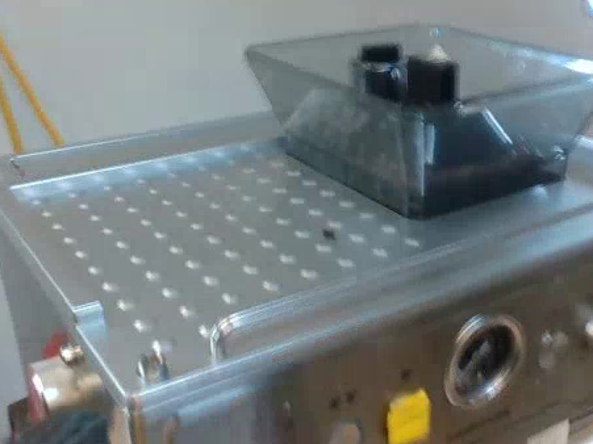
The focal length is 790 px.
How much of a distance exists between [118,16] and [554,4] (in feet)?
2.043

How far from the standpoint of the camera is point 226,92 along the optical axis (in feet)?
3.410

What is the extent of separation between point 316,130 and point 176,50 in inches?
23.57

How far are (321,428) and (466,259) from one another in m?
0.095

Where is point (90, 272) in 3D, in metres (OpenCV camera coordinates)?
(-0.085, 0.021, 0.334)

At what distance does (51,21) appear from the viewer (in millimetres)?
912

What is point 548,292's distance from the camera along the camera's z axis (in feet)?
1.113

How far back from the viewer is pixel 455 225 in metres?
0.362

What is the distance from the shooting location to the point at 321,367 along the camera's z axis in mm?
285

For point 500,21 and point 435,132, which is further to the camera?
point 500,21

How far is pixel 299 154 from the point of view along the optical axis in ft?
1.491

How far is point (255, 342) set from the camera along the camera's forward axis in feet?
0.913

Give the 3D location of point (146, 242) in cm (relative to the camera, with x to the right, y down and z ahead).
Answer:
(-6.7, 0.9, 36.1)

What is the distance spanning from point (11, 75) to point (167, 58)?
176mm

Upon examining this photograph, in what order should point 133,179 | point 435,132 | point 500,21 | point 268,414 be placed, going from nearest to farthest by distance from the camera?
point 268,414, point 435,132, point 133,179, point 500,21

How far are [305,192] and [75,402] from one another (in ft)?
0.520

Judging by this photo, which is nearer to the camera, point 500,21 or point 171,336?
point 171,336

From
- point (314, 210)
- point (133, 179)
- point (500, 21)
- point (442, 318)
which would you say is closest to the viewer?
point (442, 318)

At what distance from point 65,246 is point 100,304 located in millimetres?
69

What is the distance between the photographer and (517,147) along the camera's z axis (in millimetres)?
381

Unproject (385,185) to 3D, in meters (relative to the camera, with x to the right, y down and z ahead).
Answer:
(0.043, -0.017, 0.381)

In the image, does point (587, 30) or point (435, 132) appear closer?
point (435, 132)

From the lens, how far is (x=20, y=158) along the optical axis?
45.4cm
